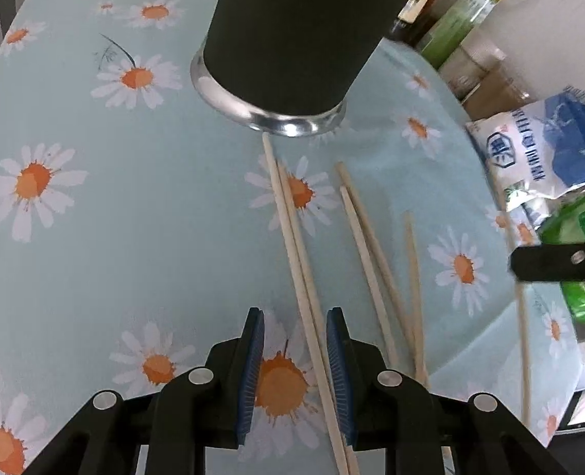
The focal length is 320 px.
lens-to-pixel x=440, y=389 distance: 15.6 cm
camera depth of pixel x=143, y=315: 12.2 cm
the white-and-blue bag at pixel x=548, y=152–the daisy-print tablecloth at pixel x=90, y=229 distance: 39.4 cm
distance between pixel x=65, y=252 and pixel x=26, y=205: 3.8 cm
proximity winner the white-and-blue bag at pixel x=548, y=152 vs the daisy-print tablecloth at pixel x=90, y=229: the daisy-print tablecloth
depth to pixel x=336, y=236: 17.6 cm
est. distance pixel x=143, y=315 to pixel x=440, y=389: 16.3 cm
which farther pixel x=65, y=252 vs pixel x=354, y=409: pixel x=65, y=252
